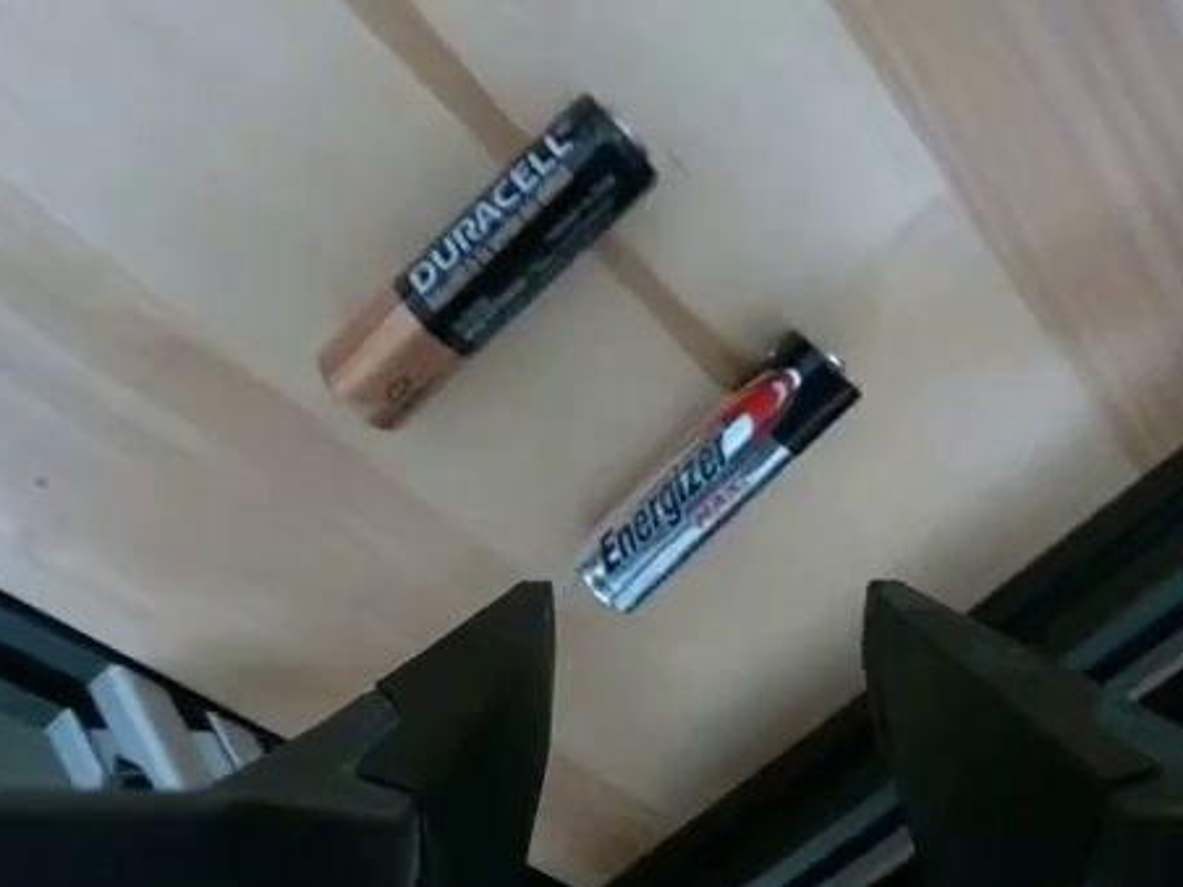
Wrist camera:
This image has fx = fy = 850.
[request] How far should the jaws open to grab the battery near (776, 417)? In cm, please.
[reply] 1.2 cm.
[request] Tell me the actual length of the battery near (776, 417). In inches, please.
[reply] 2.0 in.
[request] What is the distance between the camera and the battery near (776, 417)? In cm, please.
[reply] 12.0 cm.
